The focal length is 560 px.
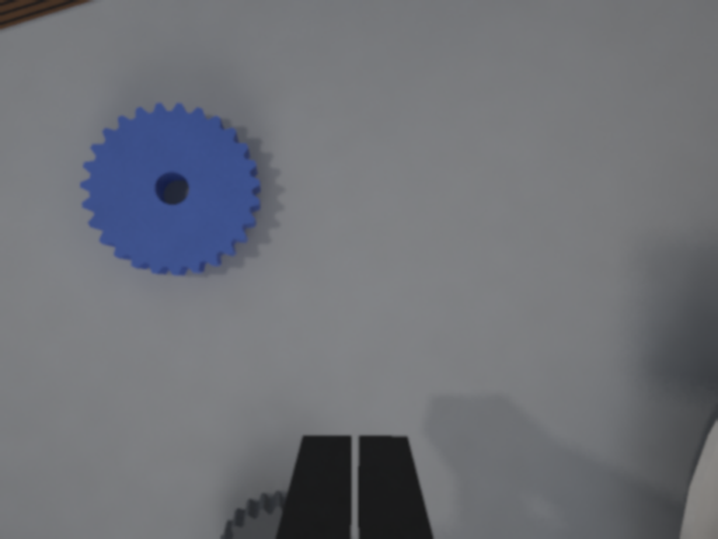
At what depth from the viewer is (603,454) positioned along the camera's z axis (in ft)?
0.545

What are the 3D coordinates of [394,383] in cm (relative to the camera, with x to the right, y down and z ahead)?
(1.0, 3.2, 15.7)

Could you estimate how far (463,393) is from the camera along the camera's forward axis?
0.526 feet

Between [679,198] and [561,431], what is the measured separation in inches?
3.17

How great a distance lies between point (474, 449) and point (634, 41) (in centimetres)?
13.3

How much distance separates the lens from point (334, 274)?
156mm

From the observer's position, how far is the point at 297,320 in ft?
0.505

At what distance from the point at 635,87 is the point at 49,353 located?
0.185 meters

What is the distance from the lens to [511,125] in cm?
16.5

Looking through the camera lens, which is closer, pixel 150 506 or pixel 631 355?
pixel 150 506

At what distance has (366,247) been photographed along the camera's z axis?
0.157 m

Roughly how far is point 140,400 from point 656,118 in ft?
0.566

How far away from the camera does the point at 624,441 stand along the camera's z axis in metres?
0.167

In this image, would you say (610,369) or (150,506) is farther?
(610,369)

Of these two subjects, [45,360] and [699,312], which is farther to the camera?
[699,312]

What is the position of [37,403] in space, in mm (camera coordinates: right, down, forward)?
(-83, 35, 144)

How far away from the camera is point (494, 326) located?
6.39 inches
